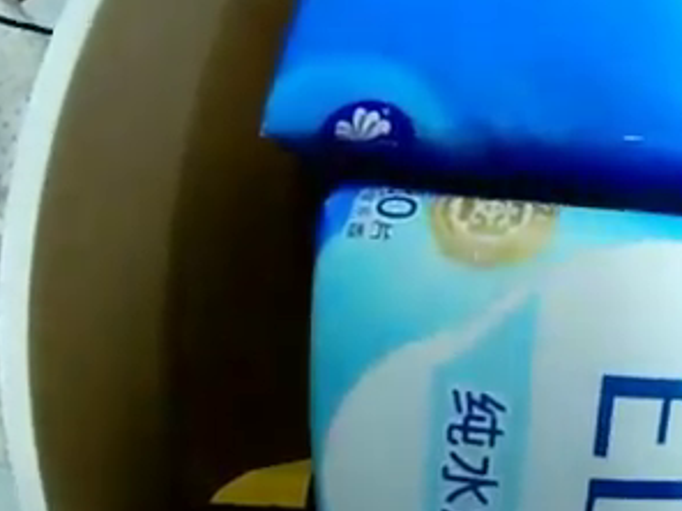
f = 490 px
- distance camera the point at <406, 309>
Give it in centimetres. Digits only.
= 7.2
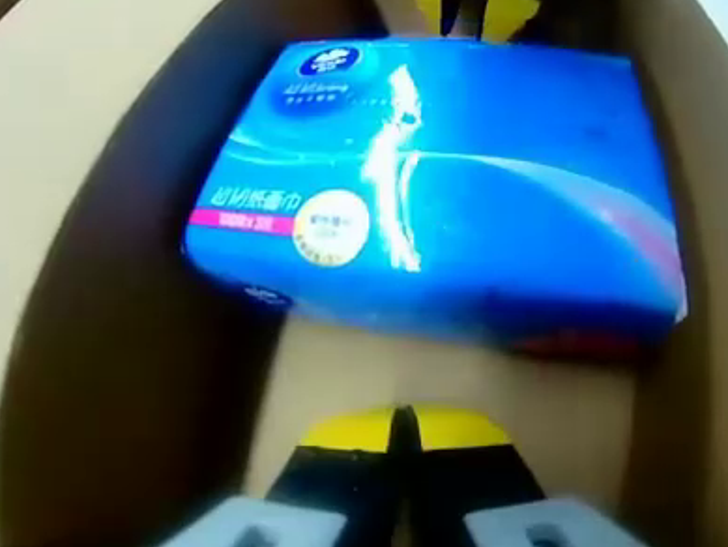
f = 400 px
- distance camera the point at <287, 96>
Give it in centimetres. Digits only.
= 11.6
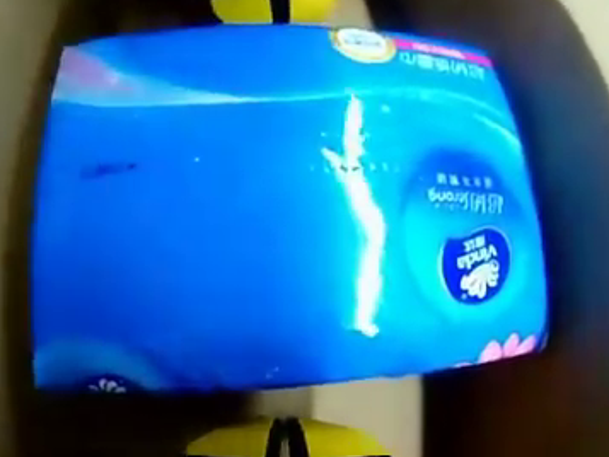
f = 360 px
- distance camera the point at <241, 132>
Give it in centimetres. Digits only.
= 7.6
